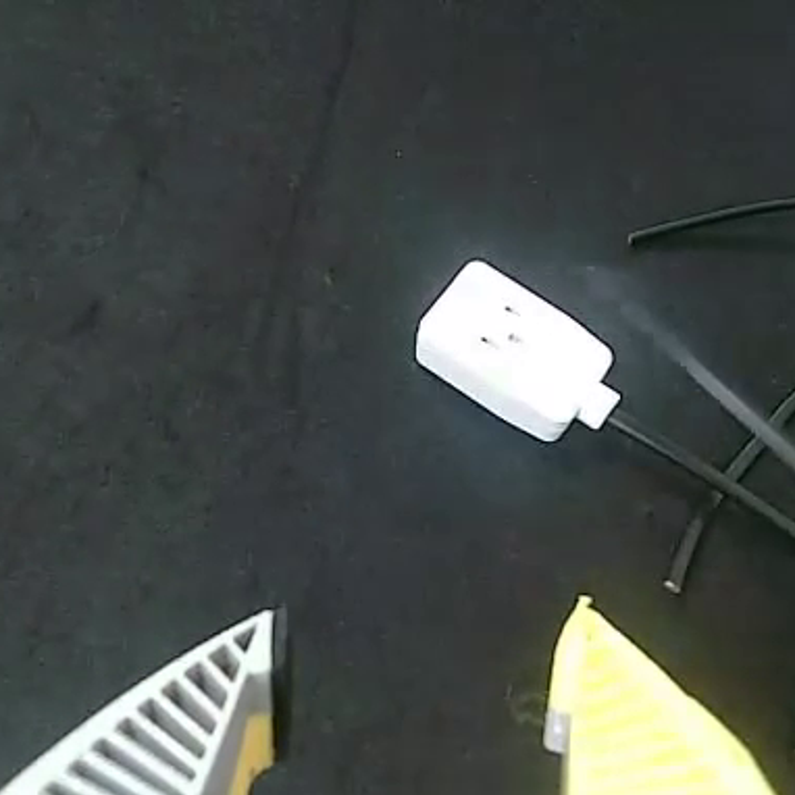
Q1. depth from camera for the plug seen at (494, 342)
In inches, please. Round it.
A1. 10 in

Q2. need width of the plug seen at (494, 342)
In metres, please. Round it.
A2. 0.03 m

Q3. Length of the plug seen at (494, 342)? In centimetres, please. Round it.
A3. 5 cm

